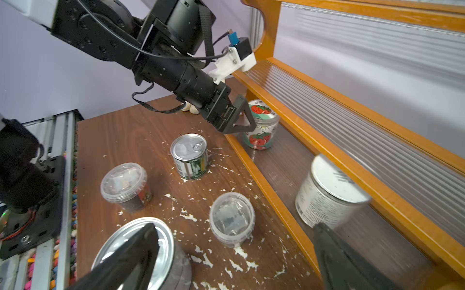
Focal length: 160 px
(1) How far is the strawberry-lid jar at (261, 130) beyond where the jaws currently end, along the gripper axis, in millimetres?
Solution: 279 millimetres along the approach axis.
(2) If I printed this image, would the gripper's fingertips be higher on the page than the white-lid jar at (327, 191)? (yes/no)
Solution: No.
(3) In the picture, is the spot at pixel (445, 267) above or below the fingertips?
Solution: In the picture, the spot at pixel (445, 267) is below the fingertips.
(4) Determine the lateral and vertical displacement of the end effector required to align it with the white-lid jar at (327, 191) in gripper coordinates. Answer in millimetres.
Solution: To line the gripper up with the white-lid jar at (327, 191) in its own frame, it should move 124 millimetres to the right and 66 millimetres down.
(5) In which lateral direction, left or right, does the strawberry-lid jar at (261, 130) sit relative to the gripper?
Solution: Right, as far as I can tell.
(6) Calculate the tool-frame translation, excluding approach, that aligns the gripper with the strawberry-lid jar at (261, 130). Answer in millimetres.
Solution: It's 61 millimetres to the right and 58 millimetres down in the gripper's frame.
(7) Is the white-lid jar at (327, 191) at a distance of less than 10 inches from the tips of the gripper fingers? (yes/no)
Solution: Yes
